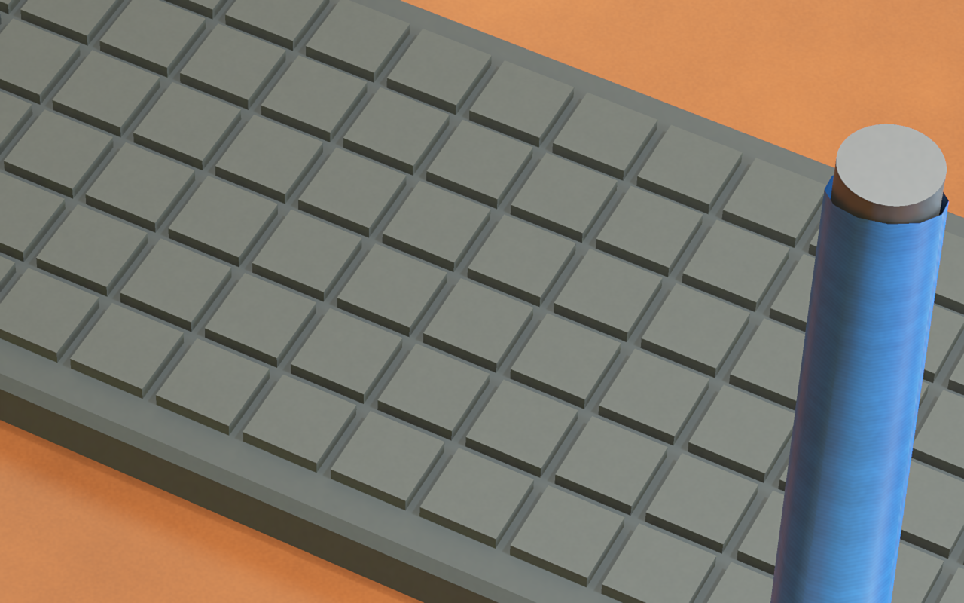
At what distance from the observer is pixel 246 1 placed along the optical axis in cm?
84.3

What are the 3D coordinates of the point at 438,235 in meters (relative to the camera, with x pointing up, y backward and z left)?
(0.013, -0.803, 0.009)

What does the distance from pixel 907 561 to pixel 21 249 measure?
18.5 centimetres

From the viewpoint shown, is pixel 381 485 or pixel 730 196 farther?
pixel 730 196

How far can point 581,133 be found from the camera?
0.822 meters

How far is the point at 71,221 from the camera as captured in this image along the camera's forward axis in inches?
31.60

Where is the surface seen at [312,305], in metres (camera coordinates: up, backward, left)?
(-0.001, -0.790, 0.033)

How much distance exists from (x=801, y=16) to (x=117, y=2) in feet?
0.482

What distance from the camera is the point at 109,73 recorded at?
0.829 m

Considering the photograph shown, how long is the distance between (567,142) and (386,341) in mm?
64

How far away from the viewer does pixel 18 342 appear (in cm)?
78.4

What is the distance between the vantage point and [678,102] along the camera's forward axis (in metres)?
0.852

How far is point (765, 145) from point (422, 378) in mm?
95

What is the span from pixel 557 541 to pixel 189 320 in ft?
0.289

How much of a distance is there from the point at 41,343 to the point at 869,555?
34.6 cm

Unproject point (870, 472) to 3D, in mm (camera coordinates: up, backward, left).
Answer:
(-19, -458, -44)

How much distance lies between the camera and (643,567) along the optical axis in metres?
0.751

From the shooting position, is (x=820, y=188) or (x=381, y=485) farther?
(x=820, y=188)

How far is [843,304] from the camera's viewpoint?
450mm

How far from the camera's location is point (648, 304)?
796 millimetres
